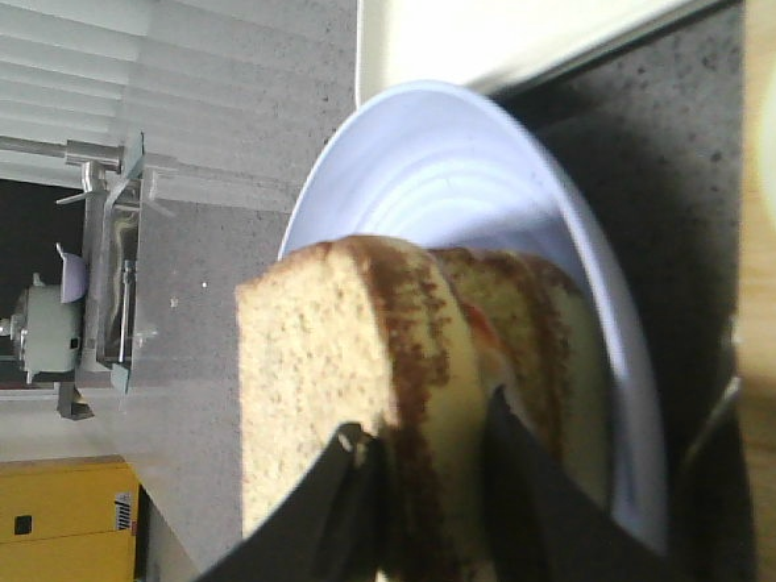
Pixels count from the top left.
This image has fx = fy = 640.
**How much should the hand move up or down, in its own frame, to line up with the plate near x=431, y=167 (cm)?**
up 3.6cm

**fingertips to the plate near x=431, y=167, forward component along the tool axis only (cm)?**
10.7cm

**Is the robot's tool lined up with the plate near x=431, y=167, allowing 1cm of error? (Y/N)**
N

